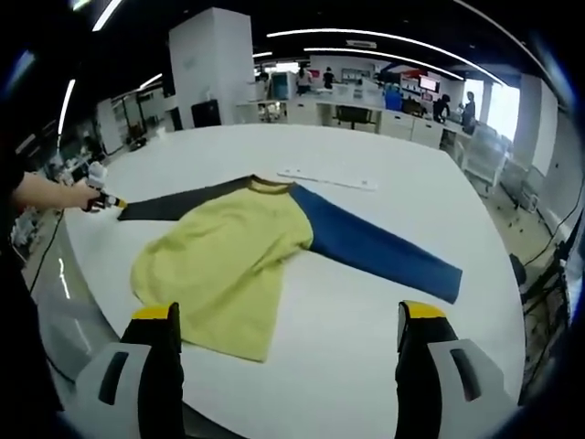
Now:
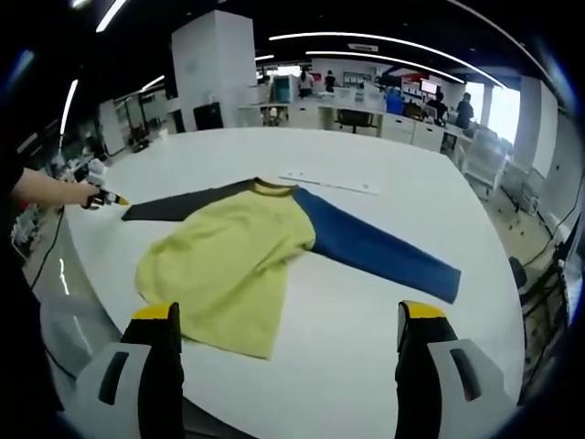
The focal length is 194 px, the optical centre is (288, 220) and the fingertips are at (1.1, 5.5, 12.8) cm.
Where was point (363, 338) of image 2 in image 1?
[361, 339]
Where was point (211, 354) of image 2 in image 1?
[207, 356]
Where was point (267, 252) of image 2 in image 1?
[263, 252]
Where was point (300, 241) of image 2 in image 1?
[297, 240]
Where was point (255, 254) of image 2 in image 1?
[252, 254]
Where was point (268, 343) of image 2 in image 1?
[264, 345]
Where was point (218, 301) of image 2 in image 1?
[214, 301]
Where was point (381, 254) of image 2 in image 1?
[380, 253]
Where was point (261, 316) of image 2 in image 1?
[257, 317]
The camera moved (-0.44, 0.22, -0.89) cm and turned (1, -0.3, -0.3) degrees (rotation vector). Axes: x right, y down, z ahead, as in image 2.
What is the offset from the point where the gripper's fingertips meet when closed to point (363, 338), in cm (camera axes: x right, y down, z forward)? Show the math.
Same point in image 1: (361, 339)
Lens distortion: too large to triangulate
Estimated depth: about 22.2 cm
Right of the camera: about 10.5 cm
Down from the camera: about 16.8 cm
Offset = (right, down, depth) - fingertips = (10.5, 16.8, 22.2) - (1.1, 5.5, 12.8) = (9.4, 11.3, 9.4) cm
Between the fingers? no
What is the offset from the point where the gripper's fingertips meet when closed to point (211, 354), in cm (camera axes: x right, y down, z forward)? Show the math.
Same point in image 1: (207, 356)
Lens distortion: too large to triangulate
Estimated depth: about 21.2 cm
Right of the camera: about -11.0 cm
Down from the camera: about 19.2 cm
Offset = (right, down, depth) - fingertips = (-11.0, 19.2, 21.2) - (1.1, 5.5, 12.8) = (-12.1, 13.7, 8.4) cm
Between the fingers? no
